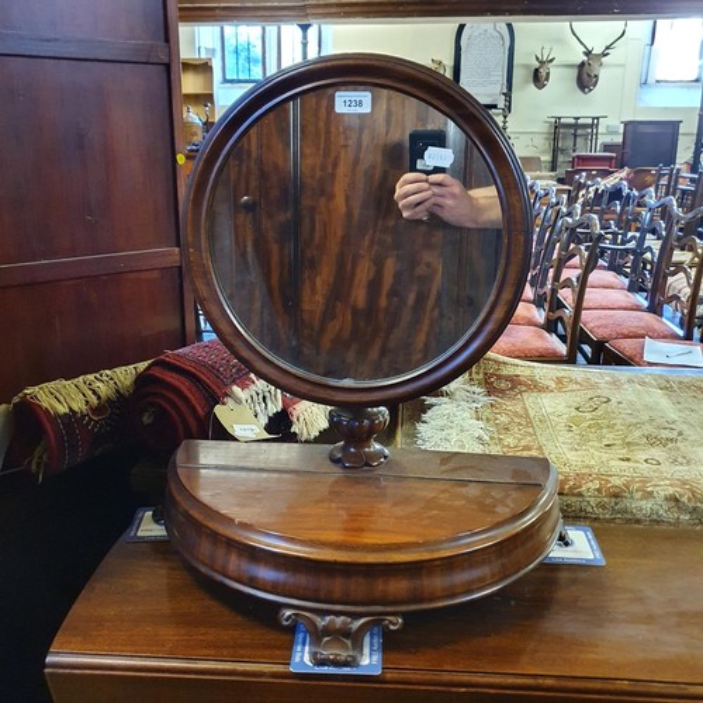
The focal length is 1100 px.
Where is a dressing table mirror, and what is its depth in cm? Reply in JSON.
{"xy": [356, 350], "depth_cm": 134.1}
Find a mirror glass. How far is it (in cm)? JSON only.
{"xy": [346, 235], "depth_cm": 131.2}
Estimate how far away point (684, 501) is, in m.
1.571
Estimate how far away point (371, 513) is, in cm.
129.8
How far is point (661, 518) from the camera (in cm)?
157.5
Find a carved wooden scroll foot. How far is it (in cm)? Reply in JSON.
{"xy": [338, 634], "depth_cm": 123.9}
